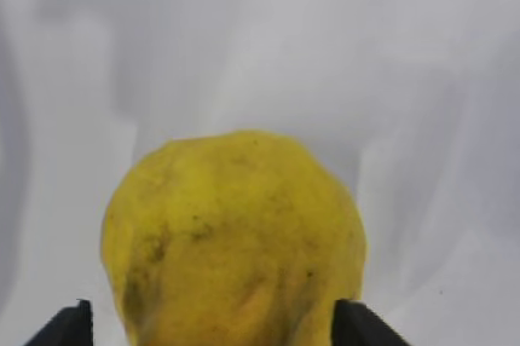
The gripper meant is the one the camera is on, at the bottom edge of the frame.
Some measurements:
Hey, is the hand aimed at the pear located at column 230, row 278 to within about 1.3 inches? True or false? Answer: True.
